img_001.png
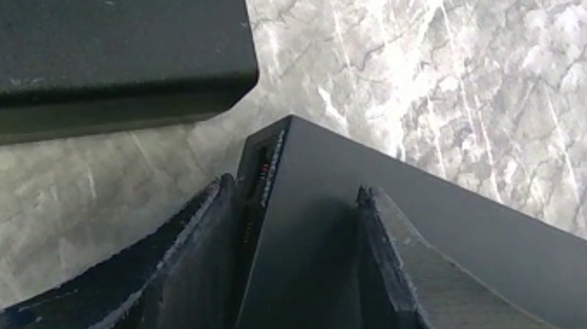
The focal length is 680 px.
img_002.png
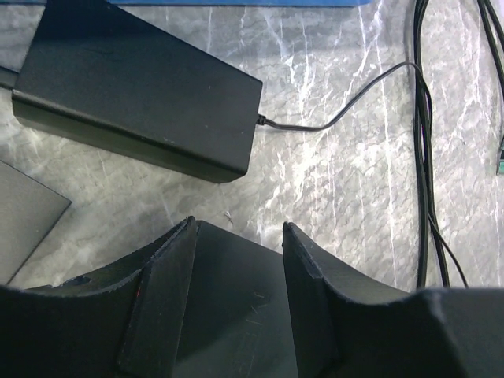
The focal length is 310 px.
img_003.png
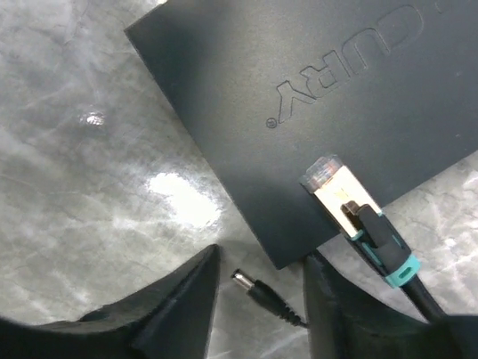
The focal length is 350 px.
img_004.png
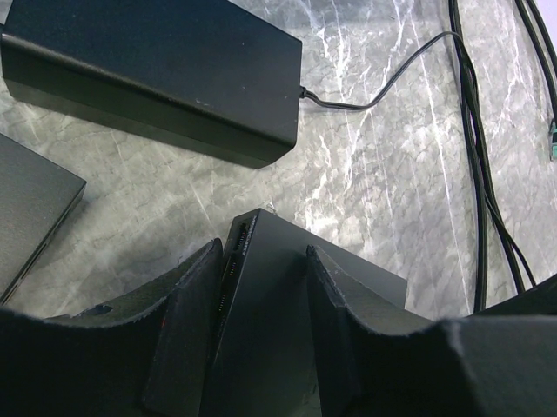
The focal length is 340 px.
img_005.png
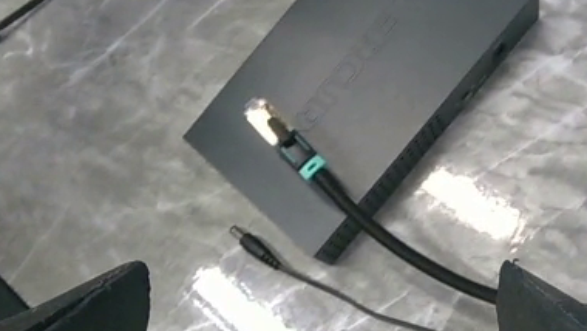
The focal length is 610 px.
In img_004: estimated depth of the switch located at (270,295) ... 139 mm
